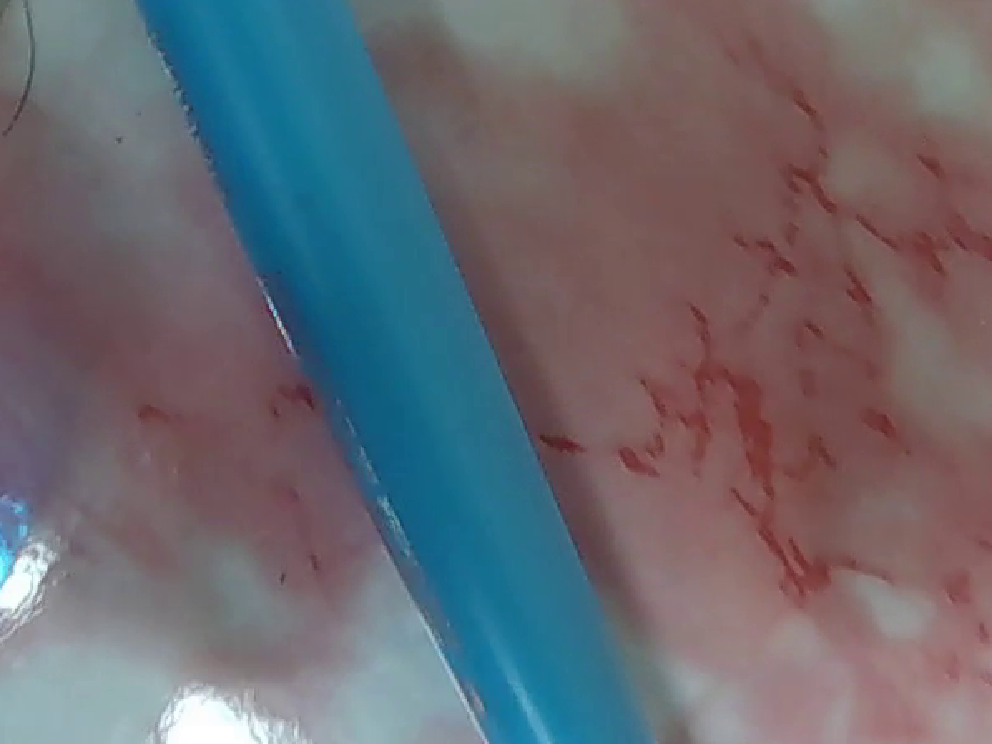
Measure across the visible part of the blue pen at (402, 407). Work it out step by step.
Actual span ≈ 1.5 cm
Endpoints: (338, 435), (500, 366)
Span in pixels = √((500 - 338)² + (435 - 366)²) = 176 px
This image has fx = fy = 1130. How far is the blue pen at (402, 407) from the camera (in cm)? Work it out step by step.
Depth = focal length · actual span / span in pixels = 1130 · 1.5 / 176 = 9.6 cm
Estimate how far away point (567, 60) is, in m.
0.094
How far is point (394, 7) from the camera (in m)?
0.092
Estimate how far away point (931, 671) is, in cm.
11.2
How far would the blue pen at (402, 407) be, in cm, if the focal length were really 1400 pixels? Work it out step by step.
Depth = focal length · actual span / span in pixels = 1400 · 1.5 / 176 = 11.9 cm
